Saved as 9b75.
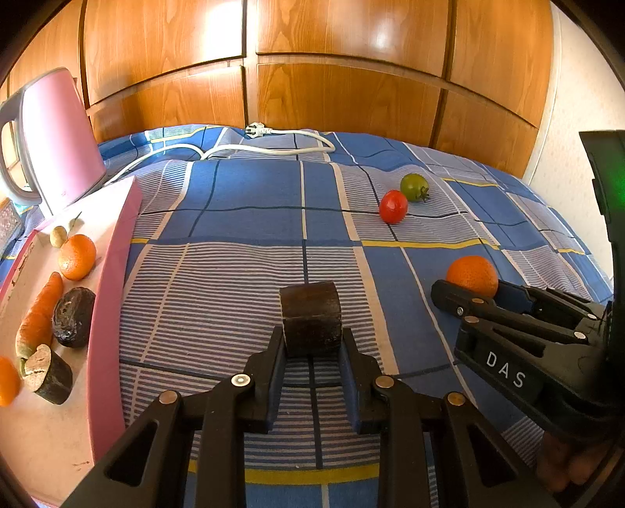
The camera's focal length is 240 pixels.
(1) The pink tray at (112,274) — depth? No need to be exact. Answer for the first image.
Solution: 0.12 m
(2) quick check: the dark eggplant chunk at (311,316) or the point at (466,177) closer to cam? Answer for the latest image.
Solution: the dark eggplant chunk at (311,316)
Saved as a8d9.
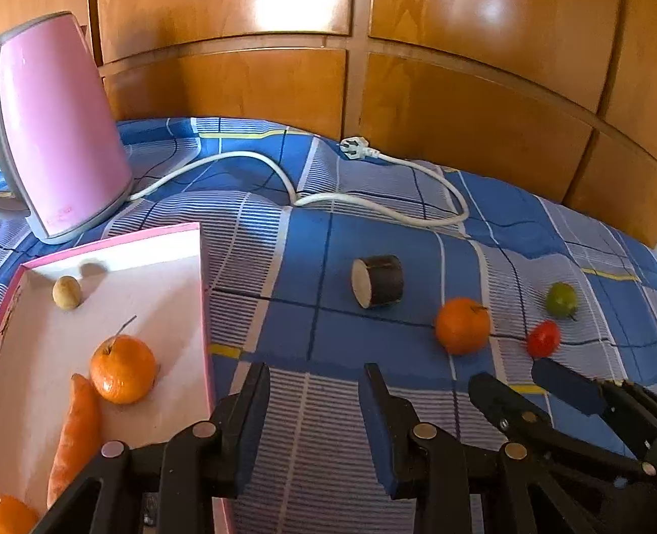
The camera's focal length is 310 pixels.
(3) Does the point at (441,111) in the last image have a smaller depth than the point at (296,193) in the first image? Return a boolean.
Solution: false
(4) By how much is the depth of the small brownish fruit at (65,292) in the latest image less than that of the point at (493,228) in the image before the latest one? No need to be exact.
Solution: 0.05 m
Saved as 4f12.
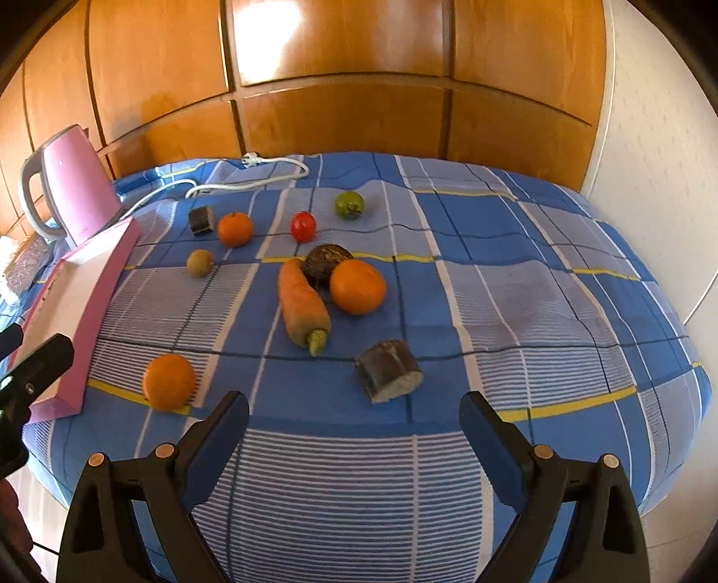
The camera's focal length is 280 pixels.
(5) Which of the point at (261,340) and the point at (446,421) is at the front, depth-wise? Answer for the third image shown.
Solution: the point at (446,421)
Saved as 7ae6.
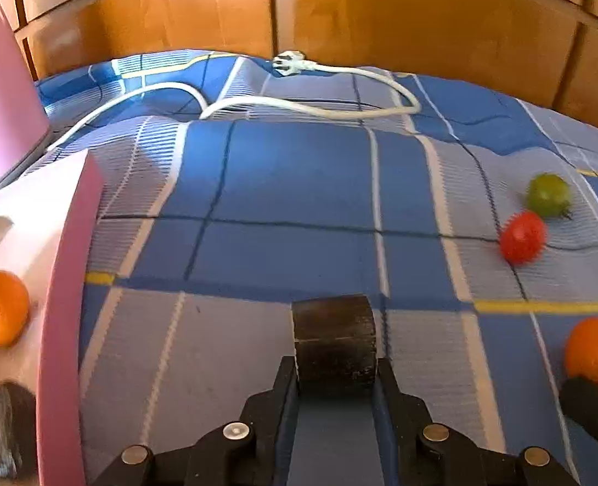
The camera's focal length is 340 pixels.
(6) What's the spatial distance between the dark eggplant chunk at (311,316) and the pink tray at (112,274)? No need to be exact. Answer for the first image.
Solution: 0.13 m
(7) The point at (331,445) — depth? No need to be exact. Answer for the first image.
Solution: 0.08 m
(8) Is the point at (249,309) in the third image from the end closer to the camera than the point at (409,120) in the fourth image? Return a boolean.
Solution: true
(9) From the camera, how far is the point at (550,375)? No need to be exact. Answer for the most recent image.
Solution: 0.11 m
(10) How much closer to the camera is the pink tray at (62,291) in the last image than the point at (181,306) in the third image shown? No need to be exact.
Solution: 0.09 m
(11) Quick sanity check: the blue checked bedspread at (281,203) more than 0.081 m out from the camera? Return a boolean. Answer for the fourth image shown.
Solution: true
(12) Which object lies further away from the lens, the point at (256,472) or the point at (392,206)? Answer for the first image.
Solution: the point at (392,206)
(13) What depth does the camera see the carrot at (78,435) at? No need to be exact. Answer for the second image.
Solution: 0.10 m
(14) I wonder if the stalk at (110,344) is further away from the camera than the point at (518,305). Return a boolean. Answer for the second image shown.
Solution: false
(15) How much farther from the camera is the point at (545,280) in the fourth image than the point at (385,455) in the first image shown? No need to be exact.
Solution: 0.10 m
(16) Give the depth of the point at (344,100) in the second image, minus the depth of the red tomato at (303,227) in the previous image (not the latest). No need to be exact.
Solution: 0.11 m
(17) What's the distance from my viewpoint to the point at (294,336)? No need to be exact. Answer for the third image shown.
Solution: 0.17 m
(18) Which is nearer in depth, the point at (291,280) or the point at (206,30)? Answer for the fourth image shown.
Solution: the point at (291,280)
